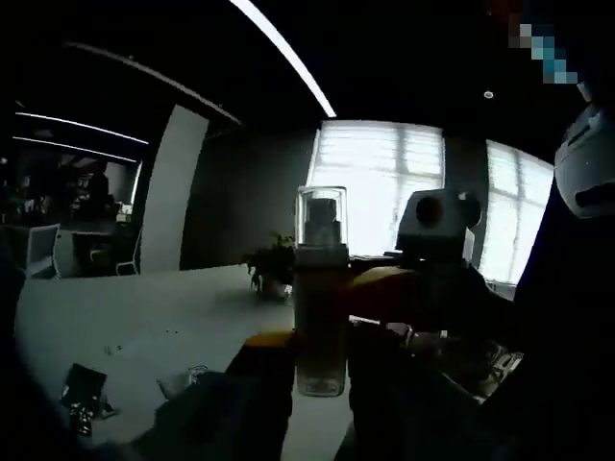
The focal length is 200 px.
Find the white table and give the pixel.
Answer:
(144, 317)

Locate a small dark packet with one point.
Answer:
(82, 392)

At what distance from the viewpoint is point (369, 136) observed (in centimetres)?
241.7

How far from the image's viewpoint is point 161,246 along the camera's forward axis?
229.3cm

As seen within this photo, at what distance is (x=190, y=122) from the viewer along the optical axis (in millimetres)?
2290

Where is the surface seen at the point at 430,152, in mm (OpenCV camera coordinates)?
(1508, -990, 2091)

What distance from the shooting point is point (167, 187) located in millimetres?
2239

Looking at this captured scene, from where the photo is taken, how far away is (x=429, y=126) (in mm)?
2043

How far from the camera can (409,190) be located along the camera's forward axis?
2215 mm

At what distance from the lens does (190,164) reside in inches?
98.66

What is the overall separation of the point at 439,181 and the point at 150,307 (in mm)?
2800

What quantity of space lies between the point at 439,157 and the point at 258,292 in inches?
97.47

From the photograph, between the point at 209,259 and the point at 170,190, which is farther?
the point at 209,259

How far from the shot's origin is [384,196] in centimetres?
233.8

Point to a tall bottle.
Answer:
(320, 317)

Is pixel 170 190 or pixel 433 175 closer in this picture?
pixel 433 175

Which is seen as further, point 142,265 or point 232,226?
point 232,226

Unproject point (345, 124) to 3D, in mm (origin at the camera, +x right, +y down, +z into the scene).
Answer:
(479, -1490, 2534)

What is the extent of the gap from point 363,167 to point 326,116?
975mm

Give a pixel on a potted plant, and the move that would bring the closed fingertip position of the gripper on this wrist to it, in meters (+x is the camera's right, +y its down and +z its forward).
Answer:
(274, 267), offset (-0.186, 0.137, 0.892)

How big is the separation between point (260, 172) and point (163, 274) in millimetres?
2324
